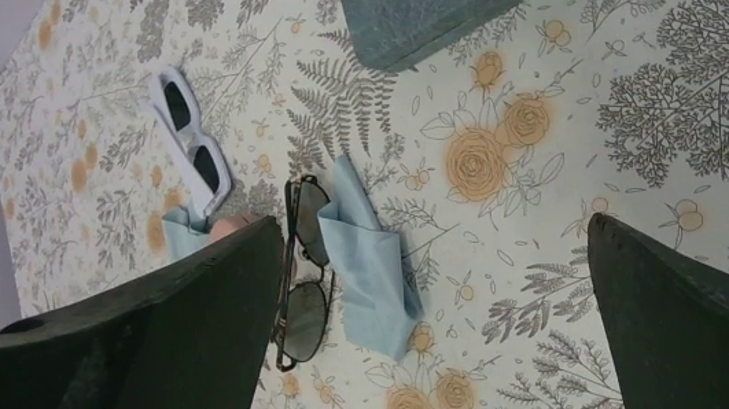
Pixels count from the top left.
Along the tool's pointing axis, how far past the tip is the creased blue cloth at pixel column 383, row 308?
2.7 in
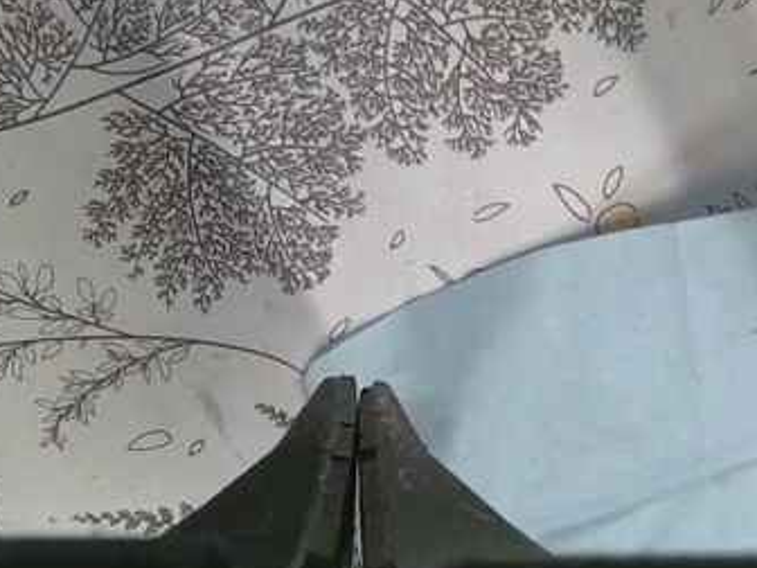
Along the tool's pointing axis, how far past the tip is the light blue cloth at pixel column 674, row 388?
1.0 in
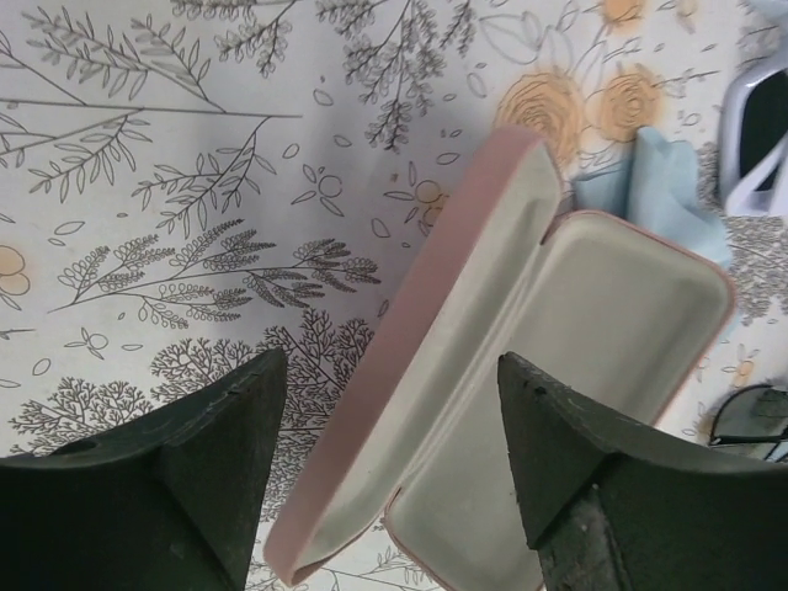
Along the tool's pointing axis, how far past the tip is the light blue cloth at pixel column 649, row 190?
3.3 in
